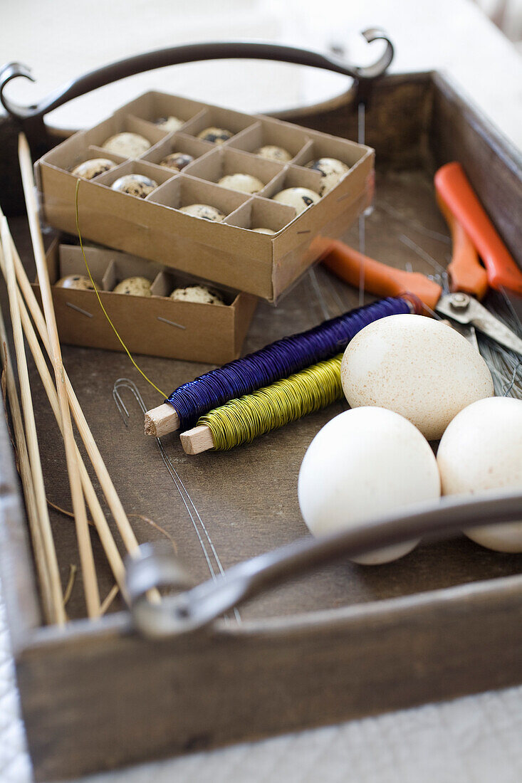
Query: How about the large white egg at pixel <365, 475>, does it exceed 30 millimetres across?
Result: yes
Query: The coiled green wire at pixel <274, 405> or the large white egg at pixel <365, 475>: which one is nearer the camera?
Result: large white egg
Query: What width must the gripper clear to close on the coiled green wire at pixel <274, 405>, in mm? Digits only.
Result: 16
